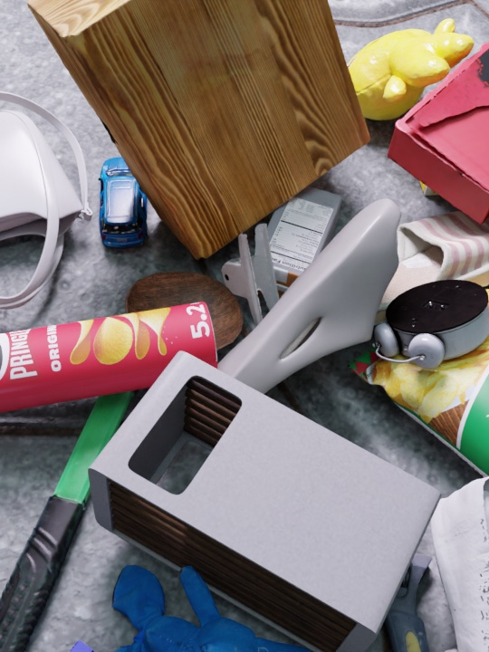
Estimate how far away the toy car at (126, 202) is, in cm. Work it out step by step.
Edges: (120, 157), (119, 248)
Actual size ~ 9.7 cm
Apparent size = sqrt((120 - 119)**2 + (248 - 157)**2) = 91 px
Focal length ~ 830 px
Distance from the camera = focal length * actual size / apparent size = 830 * 9.7 / 91 = 88.5 cm
